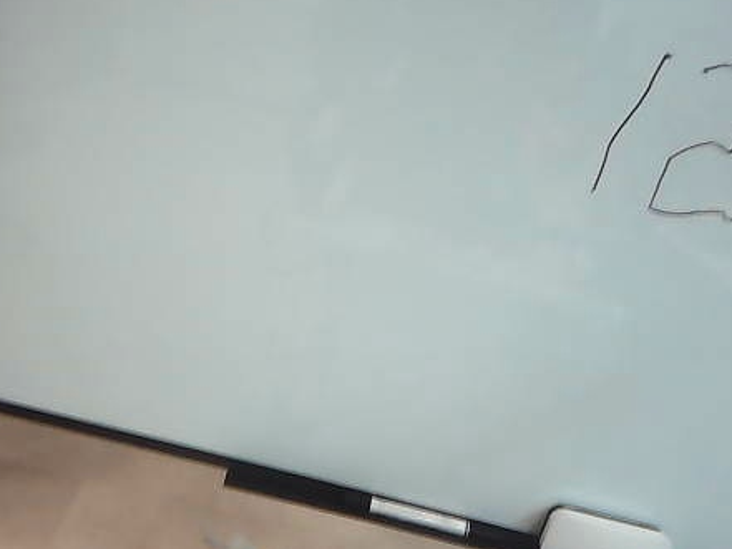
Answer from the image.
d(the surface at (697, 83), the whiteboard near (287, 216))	14.6 inches.
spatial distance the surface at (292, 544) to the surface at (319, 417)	42.3 inches.
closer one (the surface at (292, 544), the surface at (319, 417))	The surface at (319, 417).
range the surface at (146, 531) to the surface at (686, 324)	51.1 inches.
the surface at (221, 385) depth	29.6 inches.
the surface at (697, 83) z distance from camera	25.9 inches.
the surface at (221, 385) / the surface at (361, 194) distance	9.5 inches.
